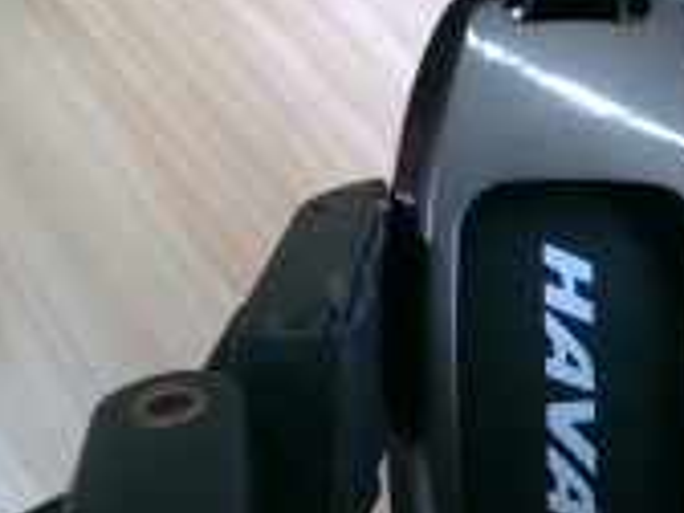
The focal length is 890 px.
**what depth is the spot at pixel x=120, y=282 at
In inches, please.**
The depth is 9.5 inches.

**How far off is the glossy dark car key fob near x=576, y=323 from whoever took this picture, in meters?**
0.084 meters, roughly.

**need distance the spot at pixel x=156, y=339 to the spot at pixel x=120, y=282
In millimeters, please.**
Just about 18 millimeters.

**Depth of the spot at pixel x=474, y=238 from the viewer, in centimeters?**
Roughly 8.6 centimeters from the viewpoint.

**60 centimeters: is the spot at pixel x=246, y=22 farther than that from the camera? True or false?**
false

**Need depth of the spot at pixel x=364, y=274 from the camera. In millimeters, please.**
83 millimeters, roughly.

